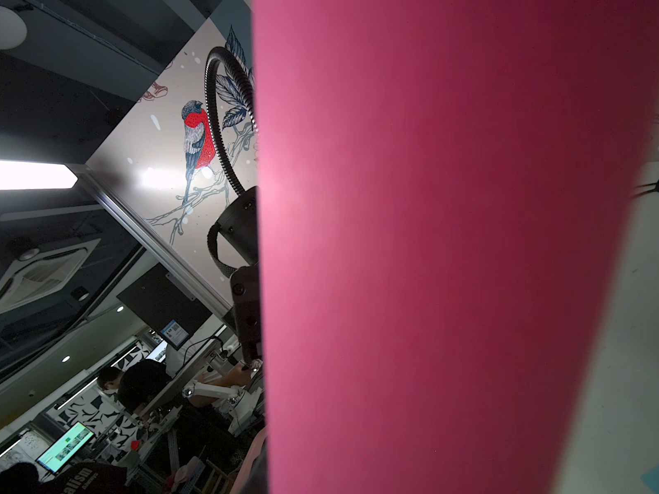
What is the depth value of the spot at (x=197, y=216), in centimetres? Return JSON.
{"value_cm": 76.7}
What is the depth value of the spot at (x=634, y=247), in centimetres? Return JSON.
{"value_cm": 48.8}
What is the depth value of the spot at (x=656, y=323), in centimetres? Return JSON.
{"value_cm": 38.2}
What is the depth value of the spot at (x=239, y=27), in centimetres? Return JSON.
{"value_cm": 65.7}
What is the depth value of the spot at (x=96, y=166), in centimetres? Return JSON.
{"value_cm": 74.5}
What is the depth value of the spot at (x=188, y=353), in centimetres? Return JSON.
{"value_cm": 92.4}
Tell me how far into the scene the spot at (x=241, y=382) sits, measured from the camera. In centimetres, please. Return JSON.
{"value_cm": 139.4}
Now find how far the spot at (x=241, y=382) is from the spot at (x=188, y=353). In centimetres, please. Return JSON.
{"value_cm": 55.9}
